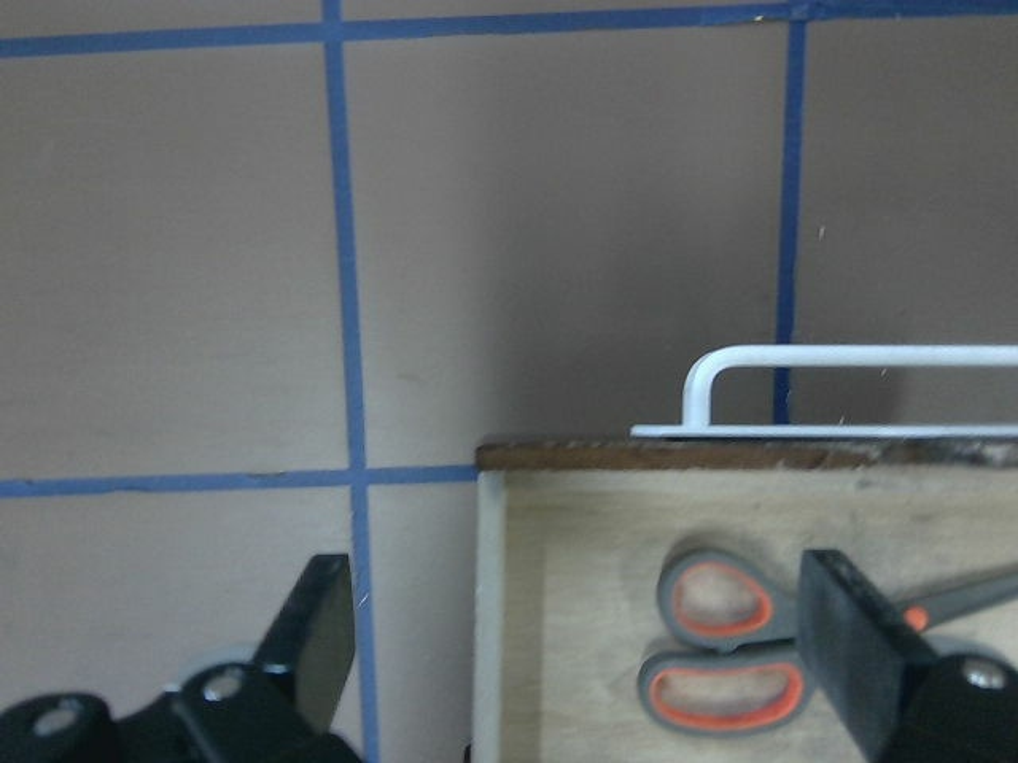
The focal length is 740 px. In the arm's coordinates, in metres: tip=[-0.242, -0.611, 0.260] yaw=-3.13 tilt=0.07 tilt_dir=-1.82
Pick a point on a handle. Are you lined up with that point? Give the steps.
Handle: pixel (743, 356)
Going straight down, the gripper lands at: (556, 455)
Gap right in the image ≈ 0.072 m
Gap up in the image ≈ 0.029 m
Image right, in the arm's axes = (cos(yaw), sin(yaw)) = (cos(-3.13), sin(-3.13)) = (-1.000, -0.012)
Image up, in the arm's axes = (-sin(yaw), cos(yaw)) = (0.012, -1.000)
Move = gap right · image right + gap up · image up = 0.072 · (-1.000, -0.012) + 0.029 · (0.012, -1.000) = (-0.072, -0.030) m
Goal = tip + move = (-0.242, -0.611) + (-0.072, -0.030) = (-0.314, -0.641) m
Distance to move = √((-0.072)² + (-0.030)²) = 0.078 m
Lined up (within 0.02 m)? 0.078 ≥ 0.02, so no
